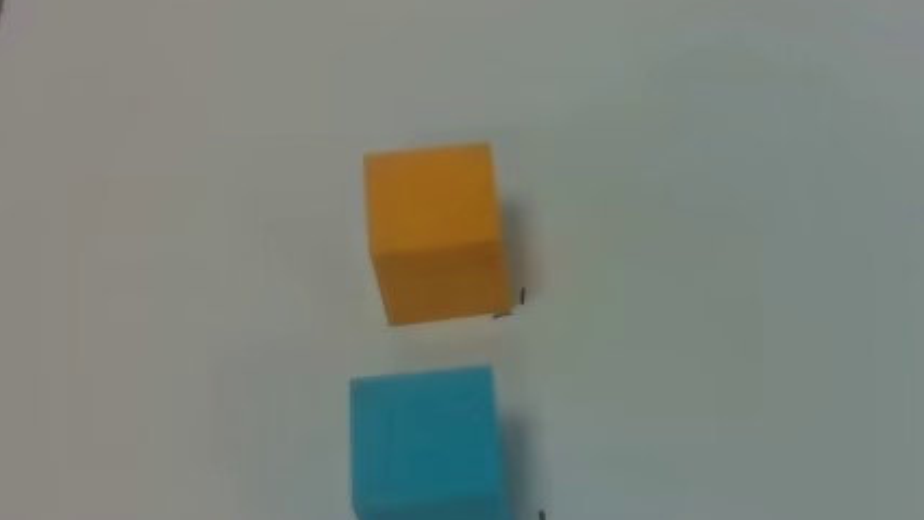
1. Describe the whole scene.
Two plain blocks, one orange and one blue, sit on a pale, mostly bare surface. The blue one is partly cut off by the bottom edge of the photo, and a few short dark marks are visible near the blocks.
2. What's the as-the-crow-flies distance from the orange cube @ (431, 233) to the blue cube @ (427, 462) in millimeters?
79
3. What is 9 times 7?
63
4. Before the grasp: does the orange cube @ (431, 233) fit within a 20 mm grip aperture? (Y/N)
N
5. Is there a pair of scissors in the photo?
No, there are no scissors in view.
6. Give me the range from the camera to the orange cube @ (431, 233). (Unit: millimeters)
403
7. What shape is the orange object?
A cube
